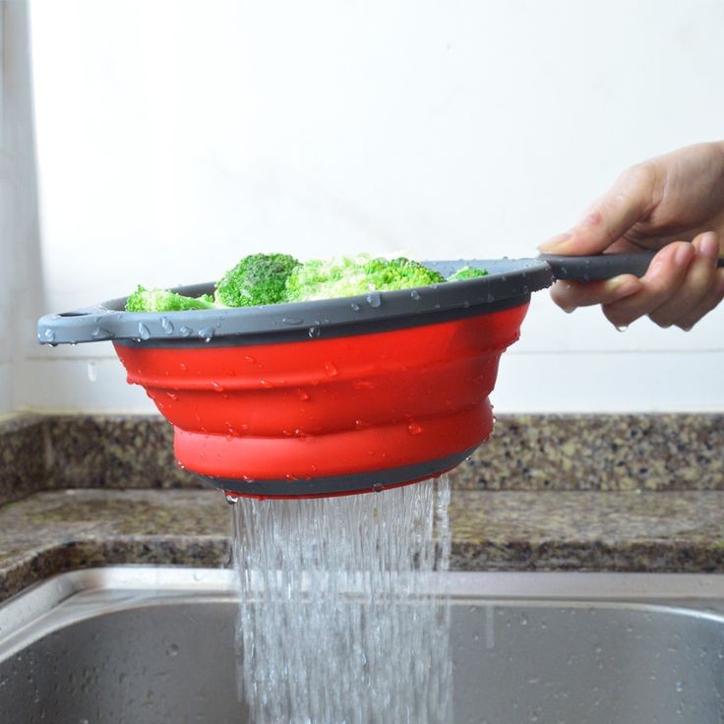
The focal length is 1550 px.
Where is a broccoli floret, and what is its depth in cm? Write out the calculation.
Position in the image: (355, 276)
Edges: (286, 284), (440, 274)
Size in pixels = √((440 − 286)² + (284 − 274)²) = 154 px
True size ≈ 7.5 cm
Depth = focal length × true size / size in pixels = 1550 × 7.5 / 154 = 75.5 cm
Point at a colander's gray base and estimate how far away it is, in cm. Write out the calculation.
Position in the image: (340, 480)
Edges: (199, 476), (474, 451)
Size in pixels = √((474 − 199)² + (476 − 451)²) = 276 px
True size ≈ 13.0 cm
Depth = focal length × true size / size in pixels = 1550 × 13.0 / 276 = 73.0 cm
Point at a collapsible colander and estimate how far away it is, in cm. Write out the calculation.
Position in the image: (329, 377)
Edges: (43, 342), (643, 269)
Size in pixels = √((643 − 43)² + (342 − 269)²) = 604 px
True size ≈ 27.8 cm
Depth = focal length × true size / size in pixels = 1550 × 27.8 / 604 = 71.3 cm
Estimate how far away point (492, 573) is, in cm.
106.0
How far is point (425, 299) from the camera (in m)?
0.678
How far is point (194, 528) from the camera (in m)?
1.089
